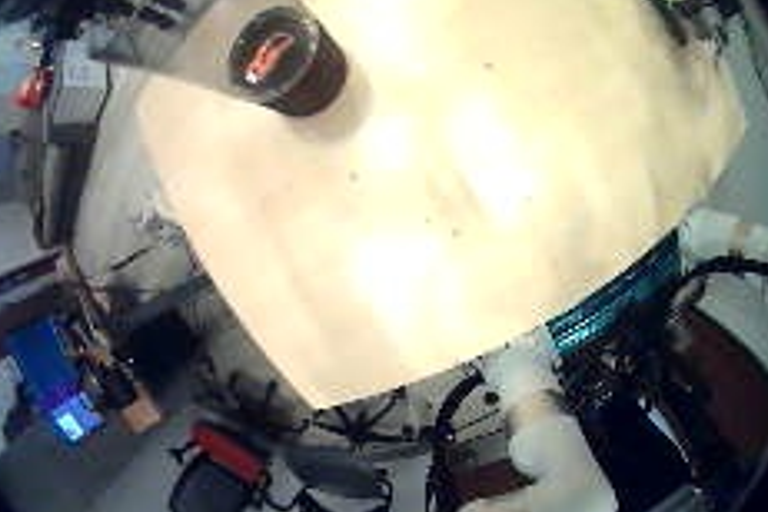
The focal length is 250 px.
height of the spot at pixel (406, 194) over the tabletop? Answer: 0.0 centimeters
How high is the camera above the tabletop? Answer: 31.0 centimeters
